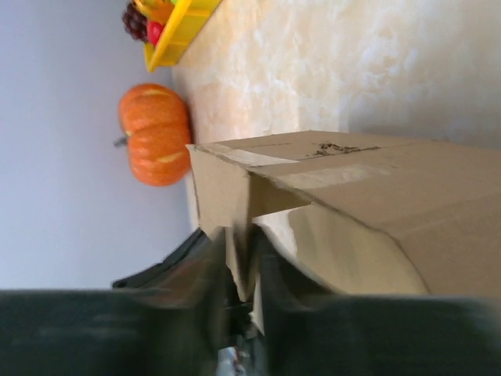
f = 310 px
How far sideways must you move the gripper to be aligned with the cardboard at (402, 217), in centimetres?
4.9 cm to the right
